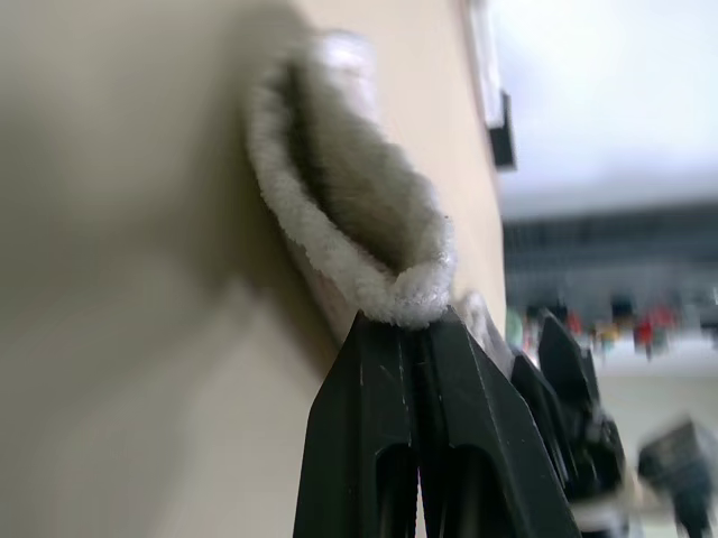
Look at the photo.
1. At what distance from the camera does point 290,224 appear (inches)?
roughly 3.6 in
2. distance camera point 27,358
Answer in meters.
roughly 0.061 m
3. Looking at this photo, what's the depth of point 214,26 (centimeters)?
roughly 9.6 cm
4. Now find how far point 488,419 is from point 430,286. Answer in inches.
roughly 0.9 in
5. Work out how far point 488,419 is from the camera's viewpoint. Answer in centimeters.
roughly 6.1 cm
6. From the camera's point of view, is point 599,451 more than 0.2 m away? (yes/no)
yes
